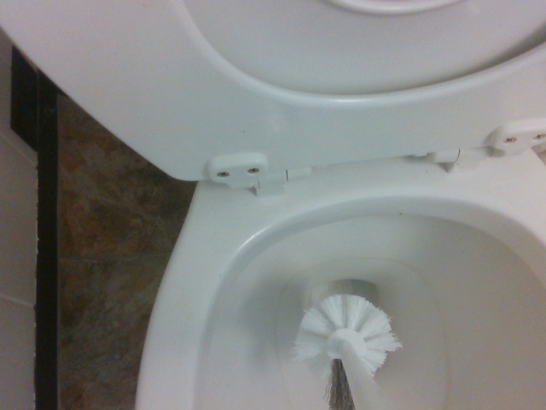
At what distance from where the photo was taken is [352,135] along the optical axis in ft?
1.009

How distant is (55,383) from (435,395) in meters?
0.462

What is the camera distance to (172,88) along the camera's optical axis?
25.2cm

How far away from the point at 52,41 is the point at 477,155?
27.8 cm

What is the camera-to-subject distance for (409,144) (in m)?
0.327

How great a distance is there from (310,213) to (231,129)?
106 mm

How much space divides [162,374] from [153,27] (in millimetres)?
221

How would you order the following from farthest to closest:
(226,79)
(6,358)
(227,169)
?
(6,358) > (227,169) > (226,79)

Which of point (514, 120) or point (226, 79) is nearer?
point (226, 79)

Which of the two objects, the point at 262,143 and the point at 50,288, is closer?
the point at 262,143

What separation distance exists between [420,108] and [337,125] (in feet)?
0.155

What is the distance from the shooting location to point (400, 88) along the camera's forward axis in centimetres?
28.5

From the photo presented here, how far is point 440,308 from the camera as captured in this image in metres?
0.508

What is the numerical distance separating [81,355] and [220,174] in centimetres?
46.1

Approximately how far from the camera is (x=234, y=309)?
0.398 meters

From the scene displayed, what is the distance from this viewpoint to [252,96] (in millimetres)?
265

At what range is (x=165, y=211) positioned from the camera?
0.728m

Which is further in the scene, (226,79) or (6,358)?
(6,358)

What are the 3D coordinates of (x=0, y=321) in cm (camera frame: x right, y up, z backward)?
(-32.3, -14.5, -61.8)

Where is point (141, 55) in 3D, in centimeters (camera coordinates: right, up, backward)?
(-5.9, 6.4, -23.2)

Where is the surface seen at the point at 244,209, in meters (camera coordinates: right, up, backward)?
(-0.021, -0.007, -0.361)

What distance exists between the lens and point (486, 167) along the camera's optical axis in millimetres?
379

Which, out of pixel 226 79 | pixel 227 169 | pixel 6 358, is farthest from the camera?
pixel 6 358
